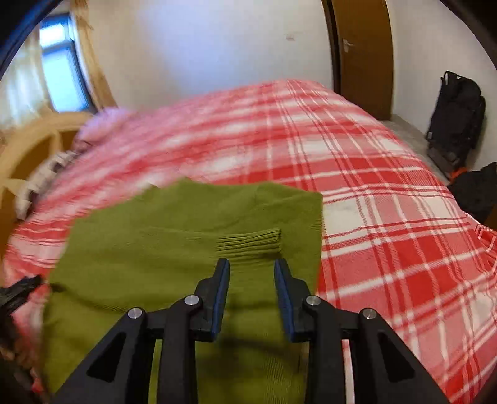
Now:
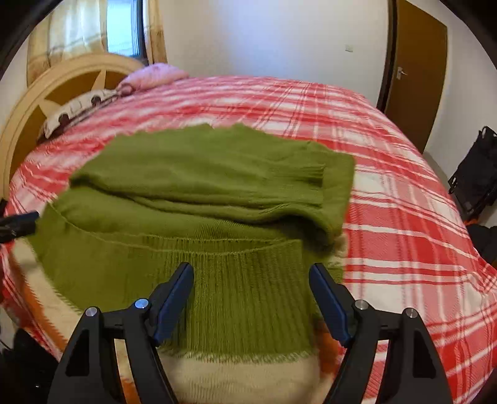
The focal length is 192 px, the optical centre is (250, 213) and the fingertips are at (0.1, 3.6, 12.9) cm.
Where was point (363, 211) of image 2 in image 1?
[340, 267]
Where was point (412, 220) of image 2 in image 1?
[403, 250]
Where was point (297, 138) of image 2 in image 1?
[249, 176]
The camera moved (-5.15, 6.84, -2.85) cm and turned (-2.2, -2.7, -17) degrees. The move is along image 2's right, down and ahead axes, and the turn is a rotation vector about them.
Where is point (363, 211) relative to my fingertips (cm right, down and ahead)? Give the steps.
Match in image 1: (340, 267)
Lens distortion: too large to triangulate
Estimated depth ≈ 18.2 cm
Right of the camera ≈ 12.3 cm
Down from the camera ≈ -0.2 cm
Offset = (right, down, depth) - fingertips = (12.3, -0.2, 18.2) - (0.1, 3.6, 12.9) = (12.2, -3.8, 5.3) cm
Is that point where the fingertips would close? no
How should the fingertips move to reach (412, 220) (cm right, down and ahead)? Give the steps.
Match in image 1: (403, 250)
Lens distortion: too large to triangulate
Estimated depth ≈ 17.0 cm
Right of the camera ≈ 19.7 cm
Down from the camera ≈ 0.8 cm
Offset = (right, down, depth) - fingertips = (19.7, 0.8, 17.0) - (0.1, 3.6, 12.9) = (19.6, -2.8, 4.1) cm
Is that point where the fingertips would close? no
